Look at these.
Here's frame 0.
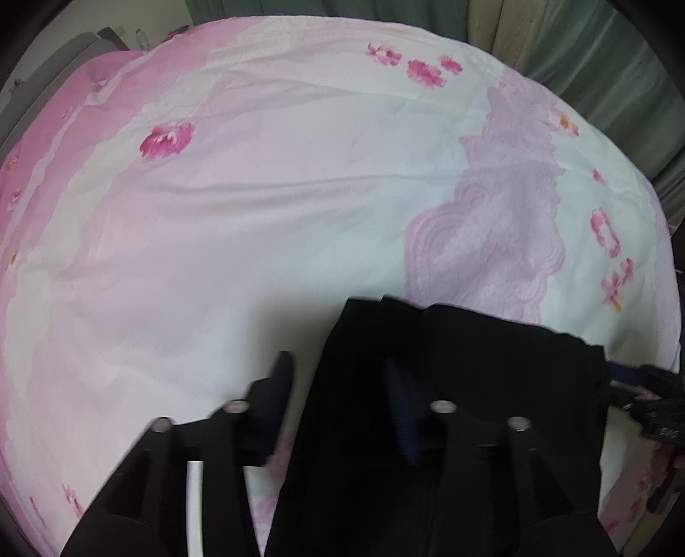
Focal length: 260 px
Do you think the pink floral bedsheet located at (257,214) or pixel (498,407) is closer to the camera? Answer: pixel (498,407)
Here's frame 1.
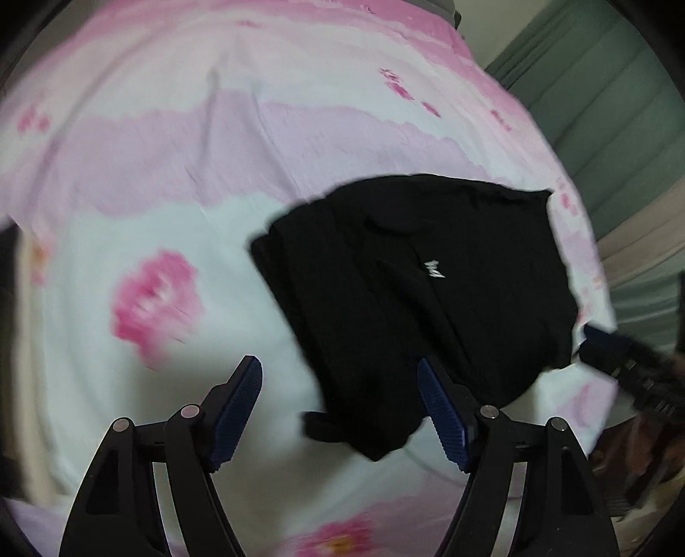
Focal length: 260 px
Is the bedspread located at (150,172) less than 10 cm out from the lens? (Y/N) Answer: N
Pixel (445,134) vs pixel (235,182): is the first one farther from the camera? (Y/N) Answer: Y
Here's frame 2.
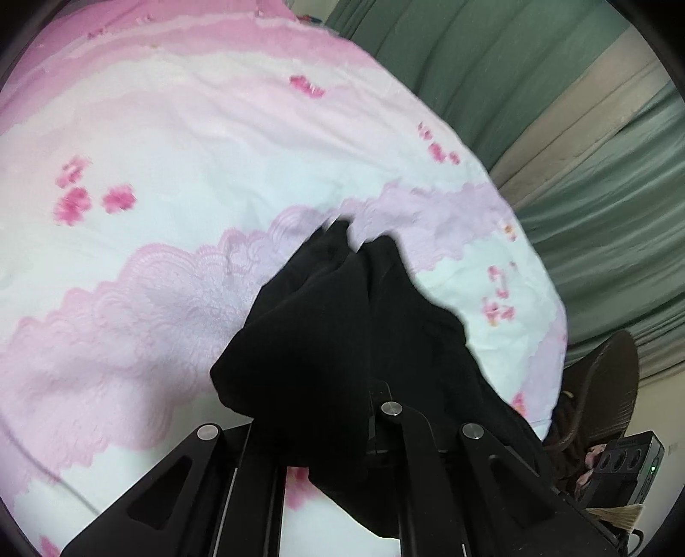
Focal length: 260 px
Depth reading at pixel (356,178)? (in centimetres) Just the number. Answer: 34.4
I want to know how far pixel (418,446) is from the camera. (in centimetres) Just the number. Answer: 6.1
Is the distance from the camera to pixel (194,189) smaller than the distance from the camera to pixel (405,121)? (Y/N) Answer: Y
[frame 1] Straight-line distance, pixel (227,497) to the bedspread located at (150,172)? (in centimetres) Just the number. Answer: 23.4
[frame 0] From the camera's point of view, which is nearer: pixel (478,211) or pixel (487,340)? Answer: pixel (487,340)
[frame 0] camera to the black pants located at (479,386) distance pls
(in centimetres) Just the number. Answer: 12.0
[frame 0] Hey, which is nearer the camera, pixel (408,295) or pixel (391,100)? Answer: pixel (408,295)
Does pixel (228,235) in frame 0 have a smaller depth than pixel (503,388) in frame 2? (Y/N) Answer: Y
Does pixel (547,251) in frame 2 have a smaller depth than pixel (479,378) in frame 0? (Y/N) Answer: N
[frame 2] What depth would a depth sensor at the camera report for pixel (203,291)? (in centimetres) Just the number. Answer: 21.0
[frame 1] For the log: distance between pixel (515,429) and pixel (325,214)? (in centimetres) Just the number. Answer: 16.2
